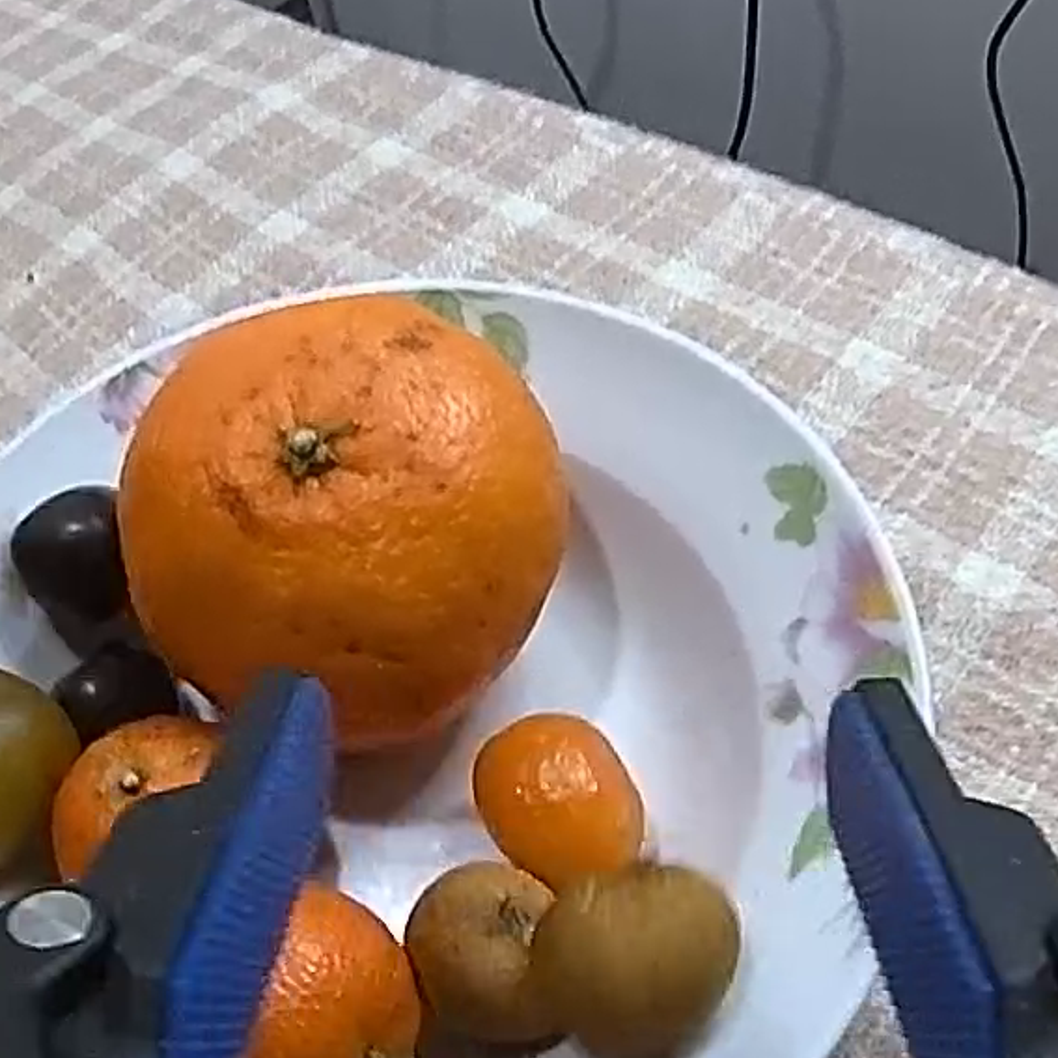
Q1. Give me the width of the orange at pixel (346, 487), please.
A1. 0.068 m

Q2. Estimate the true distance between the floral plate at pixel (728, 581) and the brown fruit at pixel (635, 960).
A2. 0.069 m

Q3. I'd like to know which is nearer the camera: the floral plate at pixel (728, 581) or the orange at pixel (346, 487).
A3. The orange

